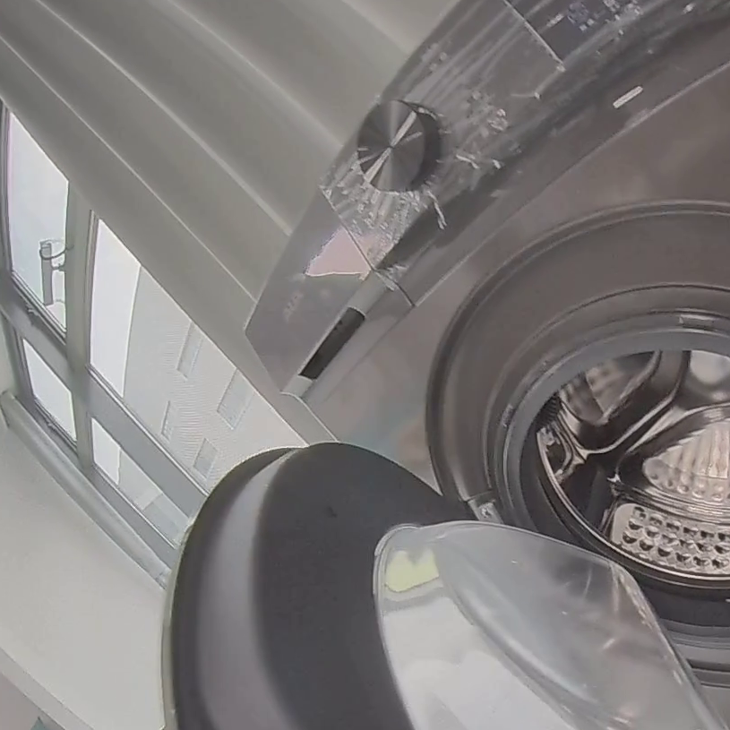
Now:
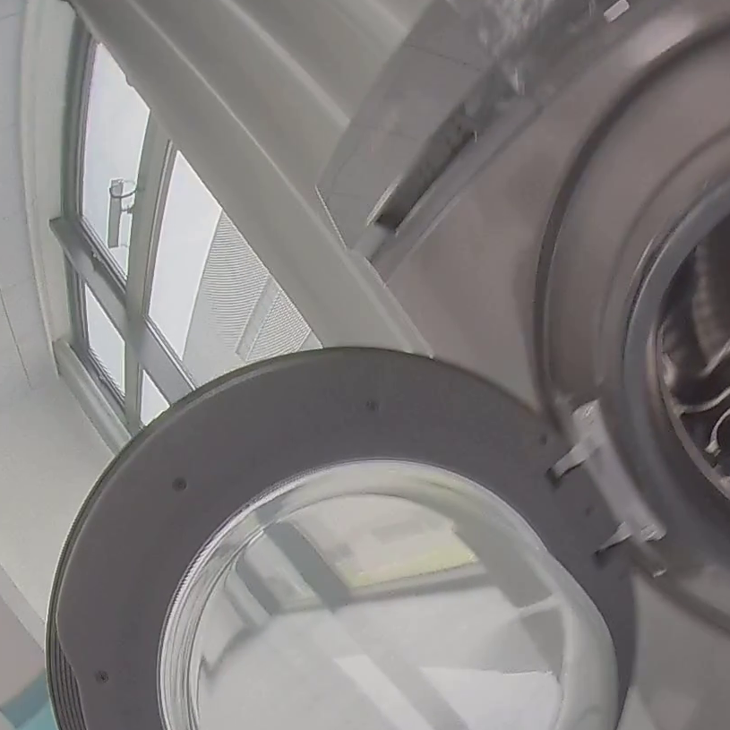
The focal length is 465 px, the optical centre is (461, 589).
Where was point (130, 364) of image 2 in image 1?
[78, 411]
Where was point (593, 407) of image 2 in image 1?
[490, 506]
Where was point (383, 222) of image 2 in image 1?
[306, 374]
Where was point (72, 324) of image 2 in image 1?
[14, 377]
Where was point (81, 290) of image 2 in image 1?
[20, 344]
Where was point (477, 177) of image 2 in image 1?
[374, 345]
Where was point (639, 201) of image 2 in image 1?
[499, 369]
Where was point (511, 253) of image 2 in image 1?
[409, 401]
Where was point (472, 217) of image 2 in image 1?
[375, 373]
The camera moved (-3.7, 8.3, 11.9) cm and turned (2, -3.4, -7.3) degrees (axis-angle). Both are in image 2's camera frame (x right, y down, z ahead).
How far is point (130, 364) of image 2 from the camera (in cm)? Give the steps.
Match in image 1: (78, 411)
Lens distortion: too large to triangulate
Depth by eye ≈ 233.3 cm
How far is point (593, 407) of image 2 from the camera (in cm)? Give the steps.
Match in image 1: (490, 506)
Lens distortion: too large to triangulate
Depth by eye ≈ 34.7 cm
